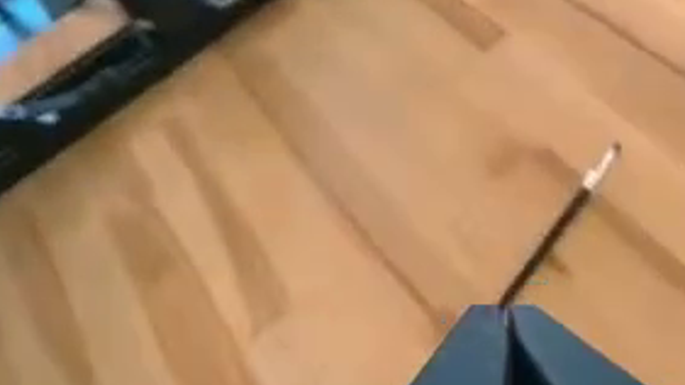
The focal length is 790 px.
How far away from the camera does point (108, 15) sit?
29.11 inches

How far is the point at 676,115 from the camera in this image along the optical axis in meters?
0.445

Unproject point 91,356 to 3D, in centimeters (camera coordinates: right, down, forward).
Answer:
(-15.6, 10.4, 52.3)

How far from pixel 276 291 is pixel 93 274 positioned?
0.150m

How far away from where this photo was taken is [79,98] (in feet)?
2.161

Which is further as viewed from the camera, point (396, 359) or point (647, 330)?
point (396, 359)

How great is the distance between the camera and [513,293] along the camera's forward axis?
423 mm

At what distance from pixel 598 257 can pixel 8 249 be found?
435 millimetres

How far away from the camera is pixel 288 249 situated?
1.664 ft

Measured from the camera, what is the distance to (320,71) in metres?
0.596

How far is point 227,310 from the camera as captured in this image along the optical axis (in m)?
0.499

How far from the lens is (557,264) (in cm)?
42.1

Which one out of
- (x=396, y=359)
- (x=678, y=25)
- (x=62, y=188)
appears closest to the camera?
(x=396, y=359)

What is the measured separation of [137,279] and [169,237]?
0.034 meters

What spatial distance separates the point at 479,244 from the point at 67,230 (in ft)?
1.045

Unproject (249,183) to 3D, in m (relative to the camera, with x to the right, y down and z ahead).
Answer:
(-0.061, -0.006, 0.557)

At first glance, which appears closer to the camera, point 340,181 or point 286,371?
point 286,371

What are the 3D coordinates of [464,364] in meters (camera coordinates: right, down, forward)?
(0.013, 0.018, 0.084)

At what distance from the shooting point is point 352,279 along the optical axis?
0.473 m

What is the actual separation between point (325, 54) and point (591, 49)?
0.663ft

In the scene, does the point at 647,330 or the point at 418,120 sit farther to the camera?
the point at 418,120

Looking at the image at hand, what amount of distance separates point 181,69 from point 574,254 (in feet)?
1.242

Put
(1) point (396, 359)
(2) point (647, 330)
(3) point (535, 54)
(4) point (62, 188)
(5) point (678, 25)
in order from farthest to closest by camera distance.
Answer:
1. (4) point (62, 188)
2. (3) point (535, 54)
3. (5) point (678, 25)
4. (1) point (396, 359)
5. (2) point (647, 330)
